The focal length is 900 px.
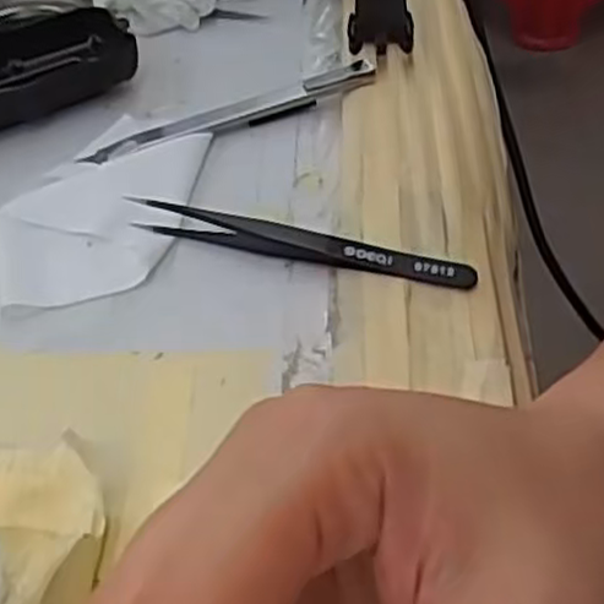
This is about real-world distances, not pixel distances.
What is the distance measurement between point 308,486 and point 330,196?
0.218 metres

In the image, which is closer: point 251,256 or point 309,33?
point 251,256

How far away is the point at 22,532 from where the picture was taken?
0.226 metres

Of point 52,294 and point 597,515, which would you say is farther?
point 52,294

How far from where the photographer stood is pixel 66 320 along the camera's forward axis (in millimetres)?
322

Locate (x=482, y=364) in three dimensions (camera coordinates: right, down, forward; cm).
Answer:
(5.8, 2.0, 29.5)

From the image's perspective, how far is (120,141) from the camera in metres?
0.385

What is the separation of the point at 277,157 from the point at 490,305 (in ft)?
0.389

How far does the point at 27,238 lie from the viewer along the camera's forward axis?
0.346 metres

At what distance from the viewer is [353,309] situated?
316 mm

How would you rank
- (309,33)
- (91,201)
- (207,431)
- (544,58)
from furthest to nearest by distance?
(544,58) > (309,33) > (91,201) > (207,431)

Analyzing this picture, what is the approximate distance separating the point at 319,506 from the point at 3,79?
0.334m

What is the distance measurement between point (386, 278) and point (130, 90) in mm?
170

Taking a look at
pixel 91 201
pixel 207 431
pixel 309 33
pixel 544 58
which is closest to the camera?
pixel 207 431

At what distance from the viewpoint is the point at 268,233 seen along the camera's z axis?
329 millimetres

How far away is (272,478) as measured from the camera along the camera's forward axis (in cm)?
15.4

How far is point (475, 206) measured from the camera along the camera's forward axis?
347 mm

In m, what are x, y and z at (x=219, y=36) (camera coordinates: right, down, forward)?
(-0.042, -0.136, 0.454)

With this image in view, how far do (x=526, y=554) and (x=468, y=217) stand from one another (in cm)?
20.0

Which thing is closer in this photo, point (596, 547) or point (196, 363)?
point (596, 547)

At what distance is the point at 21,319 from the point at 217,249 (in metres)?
0.076

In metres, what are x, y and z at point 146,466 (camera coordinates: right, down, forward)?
(-0.047, 0.049, 0.276)

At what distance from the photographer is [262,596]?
144mm
